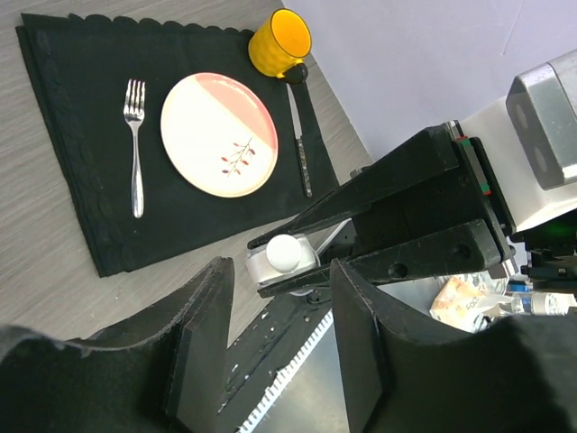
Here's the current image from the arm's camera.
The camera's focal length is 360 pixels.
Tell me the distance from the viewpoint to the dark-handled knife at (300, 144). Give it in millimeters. In this image, the depth of the dark-handled knife at (300, 144) is roughly 686 millimetres.
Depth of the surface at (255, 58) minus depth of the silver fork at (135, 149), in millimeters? The surface at (255, 58) is more remote from the camera than the silver fork at (135, 149) by 130 millimetres.
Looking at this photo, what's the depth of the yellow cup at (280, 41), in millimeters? From the lens, the yellow cup at (280, 41) is about 604 millimetres away.
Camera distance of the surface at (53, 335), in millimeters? From where the picture was taken, the surface at (53, 335) is about 426 millimetres away.
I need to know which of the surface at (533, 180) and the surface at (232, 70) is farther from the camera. For the surface at (533, 180) versus the surface at (232, 70), the deeper object is the surface at (232, 70).
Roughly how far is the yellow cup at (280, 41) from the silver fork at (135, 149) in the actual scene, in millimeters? A straight line from the yellow cup at (280, 41) to the silver fork at (135, 149) would be 307 millimetres long.
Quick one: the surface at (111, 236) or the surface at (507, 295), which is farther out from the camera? Between the surface at (111, 236) and the surface at (507, 295), the one that lies farther from the camera is the surface at (507, 295).
